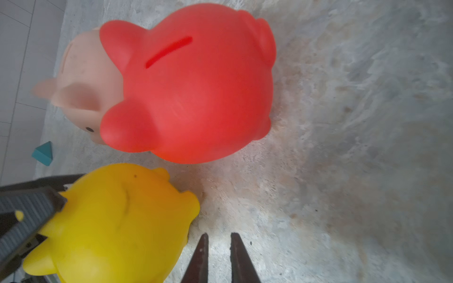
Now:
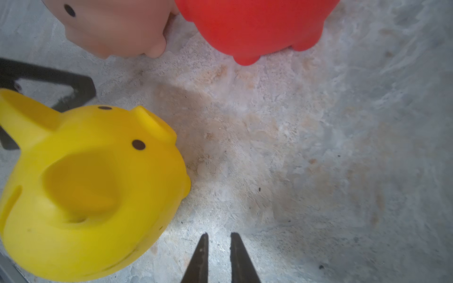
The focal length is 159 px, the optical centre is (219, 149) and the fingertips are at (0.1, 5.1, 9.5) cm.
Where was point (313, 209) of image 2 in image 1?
[300, 262]
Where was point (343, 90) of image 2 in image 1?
[311, 147]
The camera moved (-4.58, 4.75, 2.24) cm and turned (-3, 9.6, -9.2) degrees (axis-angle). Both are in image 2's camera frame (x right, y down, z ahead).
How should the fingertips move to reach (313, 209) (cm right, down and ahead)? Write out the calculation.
Same point in image 1: (300, 262)
Lens distortion: small
Corrected for the turn = (300, 262) rotated by (3, -9.6, 9.2) degrees = (251, 252)
Shift in x = 251 − 313 = -62 px
Pixels from centre = 251 − 219 = 32 px
Depth = (focal length × move right − pixels from centre × move ahead) ÷ shift = (159 × (-4.58) − 32 × 2.24) ÷ (-62) = (-728.22 − 71.68) ÷ (-62) = -799.9 ÷ (-62) = 12.9 cm
Right of the camera ≈ 7.7 cm
Down from the camera ≈ 4.5 cm
From the fingertips = (right, down, depth) − fingertips = (7.7, 4.5, 12.9) − (0.1, 5.1, 9.5) = (7.6, -0.6, 3.4) cm
Would closing now pinch that exact spot? no
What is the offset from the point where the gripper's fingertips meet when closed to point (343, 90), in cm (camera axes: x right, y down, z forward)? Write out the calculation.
Same point in image 1: (311, 147)
Lens distortion: small
Corrected for the turn = (311, 147) rotated by (3, -9.6, 9.2) degrees = (278, 151)
Shift in x = 278 − 343 = -65 px
Pixels from centre = 278 − 219 = 59 px
Depth = (focal length × move right − pixels from centre × move ahead) ÷ shift = (159 × (-4.58) − 59 × 2.24) ÷ (-65) = (-728.22 − 132.16) ÷ (-65) = -860.38 ÷ (-65) = 13.2 cm
Right of the camera ≈ 10.3 cm
Down from the camera ≈ -4.6 cm
From the fingertips = (right, down, depth) − fingertips = (10.3, -4.6, 13.2) − (0.1, 5.1, 9.5) = (10.2, -9.7, 3.7) cm
Would closing now pinch that exact spot? no
